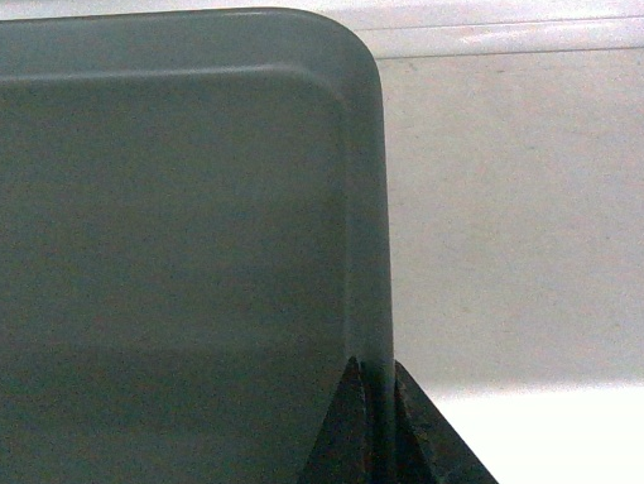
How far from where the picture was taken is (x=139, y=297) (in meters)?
0.118

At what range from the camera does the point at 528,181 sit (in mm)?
257

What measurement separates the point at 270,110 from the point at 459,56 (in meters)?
0.210

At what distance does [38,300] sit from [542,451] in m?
0.173

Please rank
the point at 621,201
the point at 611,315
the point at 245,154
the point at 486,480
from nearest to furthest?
the point at 486,480
the point at 245,154
the point at 611,315
the point at 621,201

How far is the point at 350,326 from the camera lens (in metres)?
0.109

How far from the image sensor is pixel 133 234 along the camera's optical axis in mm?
128

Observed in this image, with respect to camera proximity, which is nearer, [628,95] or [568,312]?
[568,312]

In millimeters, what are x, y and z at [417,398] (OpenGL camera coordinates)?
(16, -27, -86)

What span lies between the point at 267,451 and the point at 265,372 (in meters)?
0.016

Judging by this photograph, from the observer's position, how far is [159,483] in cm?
9.6

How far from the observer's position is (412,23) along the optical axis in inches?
11.82

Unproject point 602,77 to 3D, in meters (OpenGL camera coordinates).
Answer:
(0.165, 0.097, -0.298)

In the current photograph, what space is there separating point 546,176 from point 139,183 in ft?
0.671

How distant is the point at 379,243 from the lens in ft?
0.375

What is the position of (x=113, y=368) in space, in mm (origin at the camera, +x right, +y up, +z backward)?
(-46, -28, -109)

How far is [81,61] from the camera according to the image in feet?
0.517

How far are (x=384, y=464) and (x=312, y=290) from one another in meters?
0.043

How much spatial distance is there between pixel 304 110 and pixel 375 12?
179 millimetres

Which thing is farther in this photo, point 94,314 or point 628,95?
point 628,95

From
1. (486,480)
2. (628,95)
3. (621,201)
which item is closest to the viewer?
(486,480)

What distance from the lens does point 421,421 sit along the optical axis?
0.260 ft

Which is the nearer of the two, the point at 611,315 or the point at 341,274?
the point at 341,274
